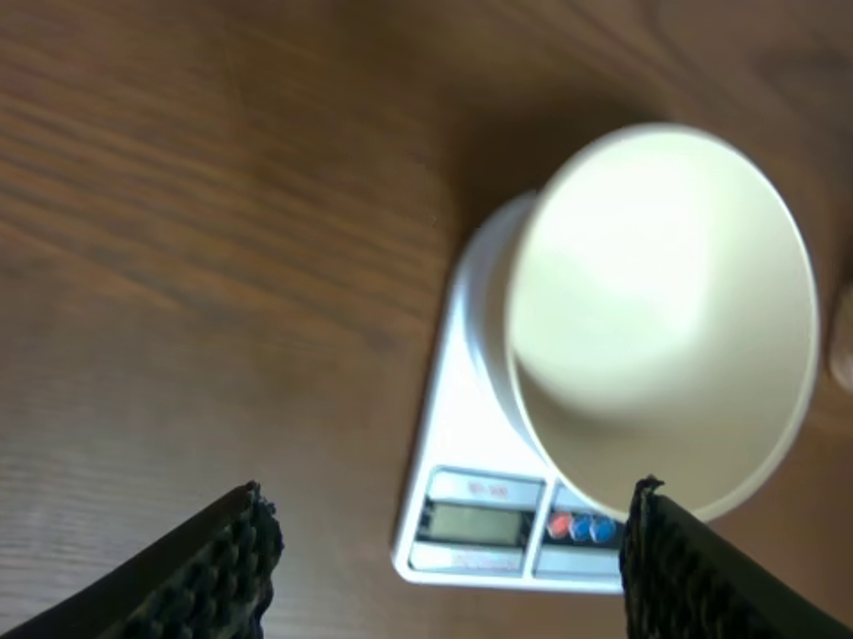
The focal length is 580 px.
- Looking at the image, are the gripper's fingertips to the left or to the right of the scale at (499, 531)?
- Left.
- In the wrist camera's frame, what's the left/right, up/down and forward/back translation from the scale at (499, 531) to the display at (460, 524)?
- 21 mm left, then 7 mm up, then 9 mm back.
